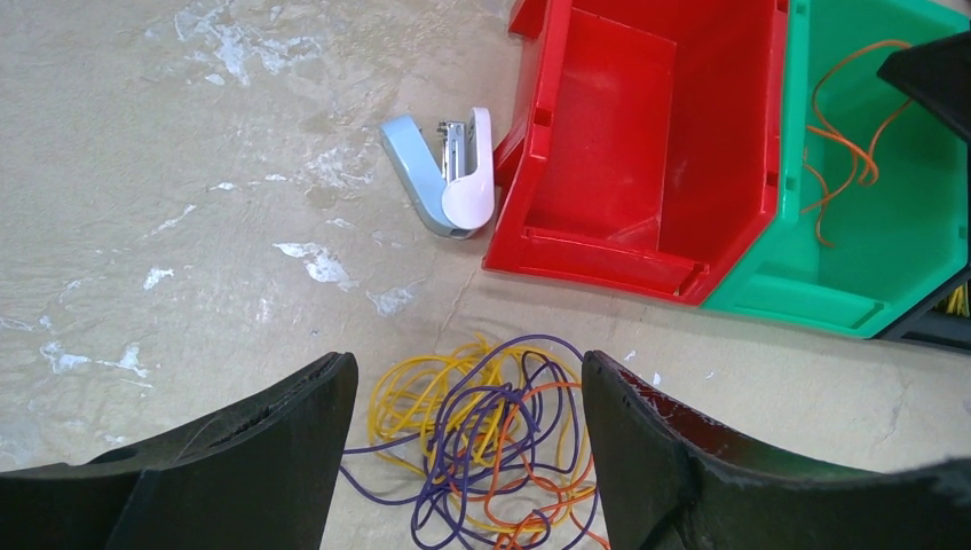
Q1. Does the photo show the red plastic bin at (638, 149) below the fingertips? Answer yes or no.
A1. no

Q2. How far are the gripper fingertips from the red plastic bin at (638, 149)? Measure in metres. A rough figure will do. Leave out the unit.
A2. 0.20

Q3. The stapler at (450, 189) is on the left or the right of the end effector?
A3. left

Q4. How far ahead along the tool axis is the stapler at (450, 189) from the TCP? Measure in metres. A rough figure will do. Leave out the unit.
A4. 0.11

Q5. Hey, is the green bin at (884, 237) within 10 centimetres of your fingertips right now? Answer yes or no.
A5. no

